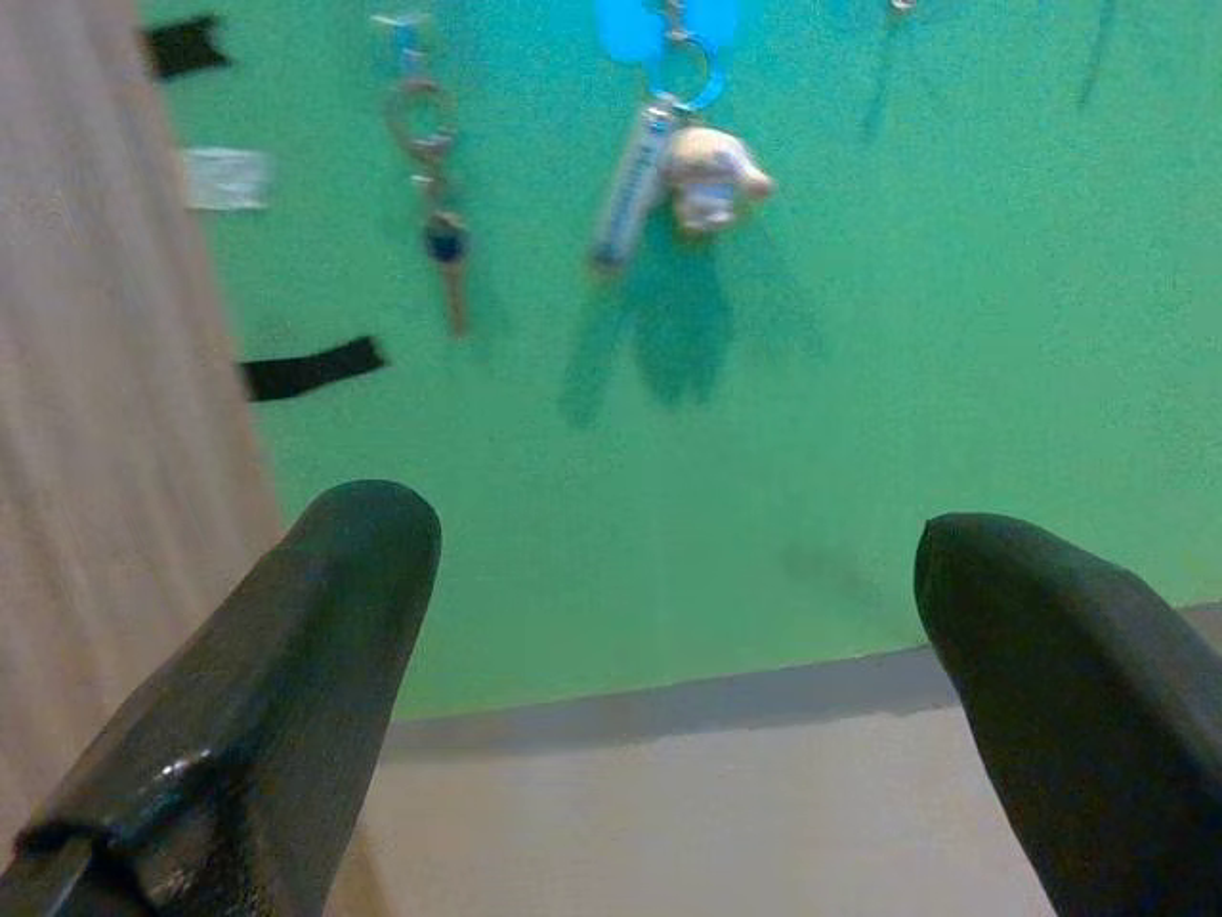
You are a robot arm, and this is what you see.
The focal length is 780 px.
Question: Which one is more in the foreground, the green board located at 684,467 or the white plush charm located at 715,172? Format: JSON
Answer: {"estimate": "white plush charm"}

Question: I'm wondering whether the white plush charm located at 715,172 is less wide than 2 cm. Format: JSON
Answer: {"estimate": false}

